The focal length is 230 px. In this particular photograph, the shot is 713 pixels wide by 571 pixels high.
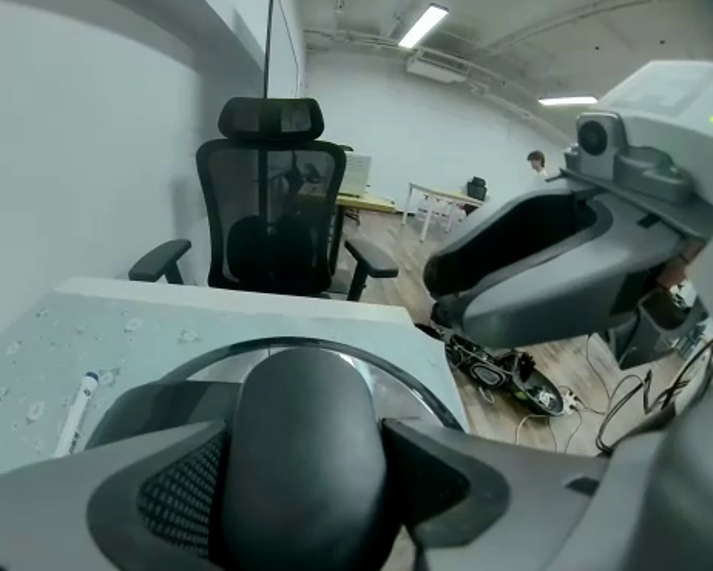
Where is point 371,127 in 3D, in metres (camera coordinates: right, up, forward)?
(0.367, 2.935, 4.015)

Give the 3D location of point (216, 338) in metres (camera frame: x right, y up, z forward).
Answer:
(-0.147, -0.056, 0.214)

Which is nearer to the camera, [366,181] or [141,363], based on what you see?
[141,363]

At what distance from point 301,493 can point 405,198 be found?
194.55 inches

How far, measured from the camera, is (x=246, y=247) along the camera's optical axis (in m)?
0.769

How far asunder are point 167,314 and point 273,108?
0.796 metres

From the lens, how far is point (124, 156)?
39.7cm

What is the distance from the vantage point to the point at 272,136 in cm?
70.4

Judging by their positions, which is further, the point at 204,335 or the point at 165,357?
the point at 204,335

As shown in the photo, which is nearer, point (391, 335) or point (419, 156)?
point (391, 335)

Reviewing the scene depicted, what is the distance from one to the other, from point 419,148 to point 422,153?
10.5 cm

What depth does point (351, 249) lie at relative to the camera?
66.1 cm

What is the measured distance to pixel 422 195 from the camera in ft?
15.118

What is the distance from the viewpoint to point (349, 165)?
137.8 cm

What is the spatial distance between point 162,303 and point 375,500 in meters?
0.319

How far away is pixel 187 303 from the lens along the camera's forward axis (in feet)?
0.822

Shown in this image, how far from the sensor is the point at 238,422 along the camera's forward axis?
0.230 feet

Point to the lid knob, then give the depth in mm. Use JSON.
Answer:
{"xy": [306, 425], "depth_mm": 74}
